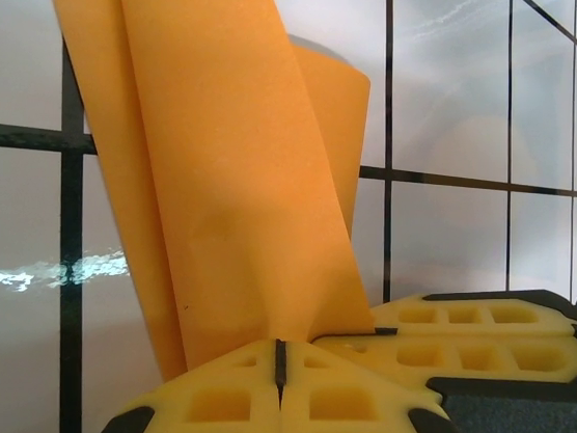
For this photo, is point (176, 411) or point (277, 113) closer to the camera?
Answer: point (176, 411)
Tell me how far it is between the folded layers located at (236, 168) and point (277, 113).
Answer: approximately 0.6 inches
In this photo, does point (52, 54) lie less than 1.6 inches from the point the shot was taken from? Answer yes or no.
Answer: no
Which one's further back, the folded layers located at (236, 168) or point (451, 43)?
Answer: point (451, 43)
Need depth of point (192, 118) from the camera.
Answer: approximately 3.3 inches
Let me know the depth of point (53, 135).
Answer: approximately 2.9 inches
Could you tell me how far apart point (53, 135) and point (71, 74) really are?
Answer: approximately 0.5 inches
